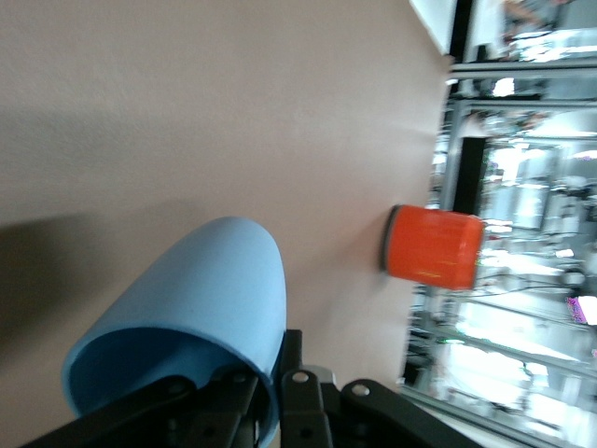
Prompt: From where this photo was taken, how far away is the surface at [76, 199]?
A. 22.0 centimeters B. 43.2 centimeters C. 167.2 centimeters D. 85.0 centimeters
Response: A

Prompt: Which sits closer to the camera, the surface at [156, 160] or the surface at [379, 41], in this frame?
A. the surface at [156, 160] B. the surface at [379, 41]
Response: A

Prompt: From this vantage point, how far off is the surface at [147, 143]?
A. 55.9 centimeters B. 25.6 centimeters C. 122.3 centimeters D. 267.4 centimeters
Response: B

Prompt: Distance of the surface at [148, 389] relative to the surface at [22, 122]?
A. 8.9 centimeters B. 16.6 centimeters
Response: B

